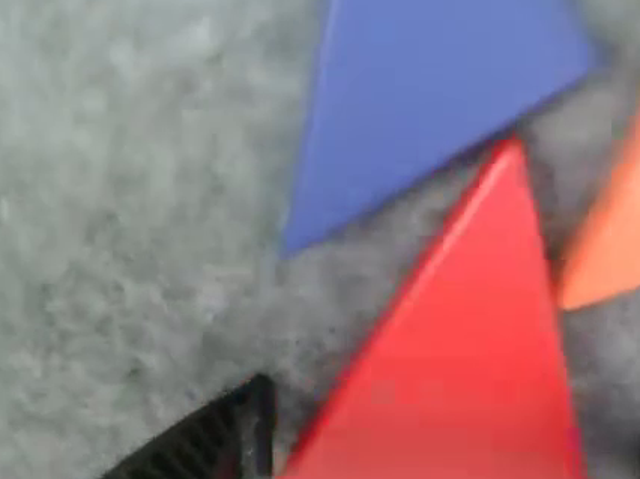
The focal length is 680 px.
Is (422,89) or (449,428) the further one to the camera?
(449,428)

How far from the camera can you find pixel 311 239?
0.332 ft

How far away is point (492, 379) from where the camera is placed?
0.353 feet

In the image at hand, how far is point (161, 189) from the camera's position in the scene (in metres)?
0.10

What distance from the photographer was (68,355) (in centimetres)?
11.7

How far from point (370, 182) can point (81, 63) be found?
44mm

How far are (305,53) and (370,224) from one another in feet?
0.09

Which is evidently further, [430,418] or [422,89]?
[430,418]

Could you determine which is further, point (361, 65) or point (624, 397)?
point (624, 397)

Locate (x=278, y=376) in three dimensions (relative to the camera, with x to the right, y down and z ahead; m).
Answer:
(-0.007, 0.024, 0.117)

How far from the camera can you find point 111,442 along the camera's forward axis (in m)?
0.12

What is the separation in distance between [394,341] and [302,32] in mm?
48

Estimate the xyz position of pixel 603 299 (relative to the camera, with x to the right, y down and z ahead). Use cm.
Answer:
(4.4, 0.9, 10.8)

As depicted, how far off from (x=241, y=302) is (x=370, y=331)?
0.072 feet

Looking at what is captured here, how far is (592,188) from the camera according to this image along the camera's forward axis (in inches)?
4.08

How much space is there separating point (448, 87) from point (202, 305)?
0.05 m

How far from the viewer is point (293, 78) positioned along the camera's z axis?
0.316 ft

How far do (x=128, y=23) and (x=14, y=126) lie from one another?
0.02m

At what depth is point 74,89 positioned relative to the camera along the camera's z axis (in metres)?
0.10

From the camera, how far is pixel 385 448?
114mm

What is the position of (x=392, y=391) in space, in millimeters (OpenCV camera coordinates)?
(12, 25, 110)
